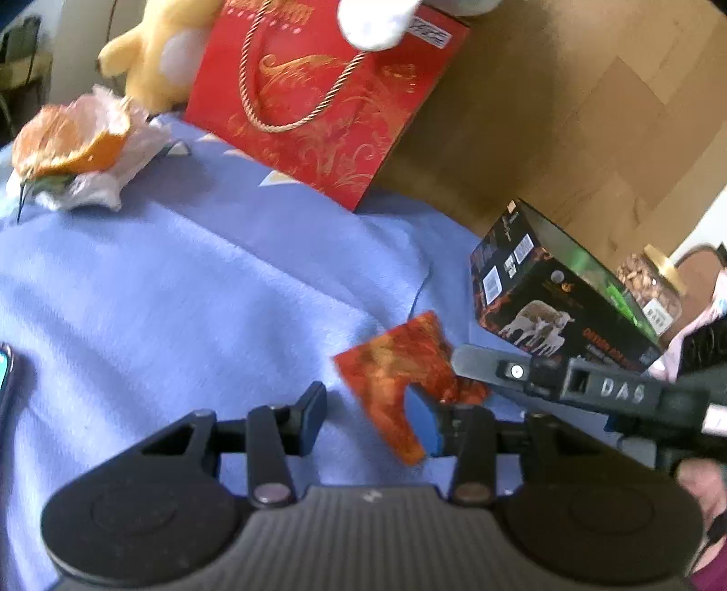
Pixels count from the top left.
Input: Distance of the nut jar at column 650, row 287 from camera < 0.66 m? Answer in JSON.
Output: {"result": true}
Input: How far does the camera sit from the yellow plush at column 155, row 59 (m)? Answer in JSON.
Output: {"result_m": 0.208}
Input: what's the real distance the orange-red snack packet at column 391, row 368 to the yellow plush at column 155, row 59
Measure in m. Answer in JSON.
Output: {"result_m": 0.356}
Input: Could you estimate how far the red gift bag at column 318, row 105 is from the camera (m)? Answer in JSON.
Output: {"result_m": 0.225}
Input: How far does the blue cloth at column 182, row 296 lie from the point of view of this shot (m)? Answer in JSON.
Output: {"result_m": 0.159}
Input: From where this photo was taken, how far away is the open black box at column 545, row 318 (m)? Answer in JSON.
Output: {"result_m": 0.248}
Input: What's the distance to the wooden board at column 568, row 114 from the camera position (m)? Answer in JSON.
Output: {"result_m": 0.289}
